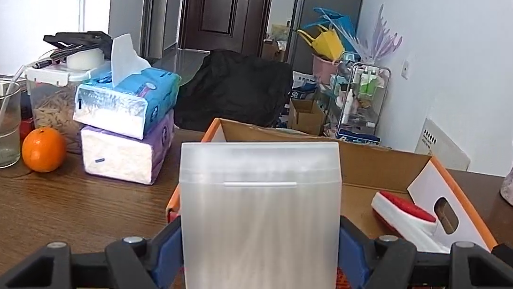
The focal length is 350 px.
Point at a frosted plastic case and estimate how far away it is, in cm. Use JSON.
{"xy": [260, 223], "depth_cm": 11.4}
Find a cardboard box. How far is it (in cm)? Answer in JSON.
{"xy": [382, 167], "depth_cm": 48.9}
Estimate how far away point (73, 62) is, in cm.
43.2
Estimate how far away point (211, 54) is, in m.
1.725
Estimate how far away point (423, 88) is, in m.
1.529
